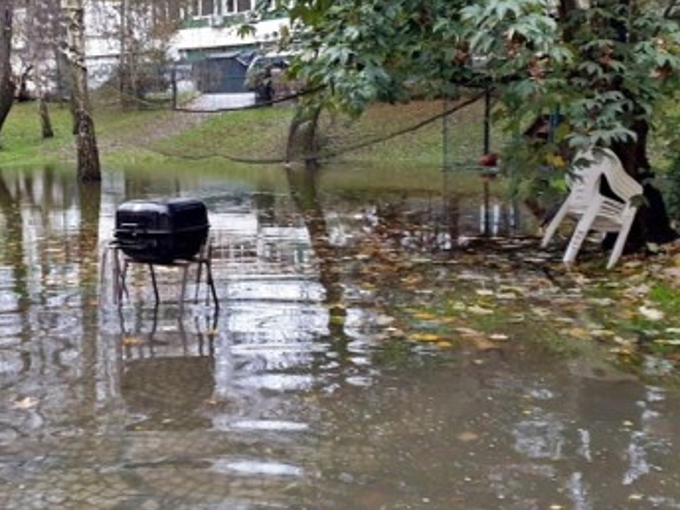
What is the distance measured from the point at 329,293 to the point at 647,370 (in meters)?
2.74

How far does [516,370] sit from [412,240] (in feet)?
15.7

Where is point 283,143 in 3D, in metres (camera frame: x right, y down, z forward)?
(-1.38, -2.73, 22.99)

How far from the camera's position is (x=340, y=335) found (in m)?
6.28

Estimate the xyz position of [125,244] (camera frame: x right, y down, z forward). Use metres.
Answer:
(-1.49, -0.07, 6.47)

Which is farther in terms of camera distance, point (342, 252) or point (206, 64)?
point (206, 64)

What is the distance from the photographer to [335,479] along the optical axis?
398 centimetres

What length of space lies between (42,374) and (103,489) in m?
1.72

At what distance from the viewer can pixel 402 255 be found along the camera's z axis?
30.4 feet

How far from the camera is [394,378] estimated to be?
5348 mm

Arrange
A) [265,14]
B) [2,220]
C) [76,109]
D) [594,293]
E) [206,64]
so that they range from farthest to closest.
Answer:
1. [206,64]
2. [76,109]
3. [2,220]
4. [265,14]
5. [594,293]

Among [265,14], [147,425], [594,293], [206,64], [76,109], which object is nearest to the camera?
[147,425]

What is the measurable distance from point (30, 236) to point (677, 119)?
7.02 meters

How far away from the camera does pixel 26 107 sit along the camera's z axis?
3331 cm

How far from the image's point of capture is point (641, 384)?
17.4 feet

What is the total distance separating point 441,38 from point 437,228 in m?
3.85

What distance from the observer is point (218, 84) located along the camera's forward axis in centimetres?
3186

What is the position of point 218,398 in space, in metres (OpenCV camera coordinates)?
(-0.65, 0.76, 5.00)

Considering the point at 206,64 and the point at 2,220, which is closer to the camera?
the point at 2,220

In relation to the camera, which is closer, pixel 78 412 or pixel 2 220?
pixel 78 412

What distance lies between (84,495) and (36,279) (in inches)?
185

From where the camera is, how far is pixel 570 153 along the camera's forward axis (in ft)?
26.1

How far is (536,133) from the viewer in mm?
8736
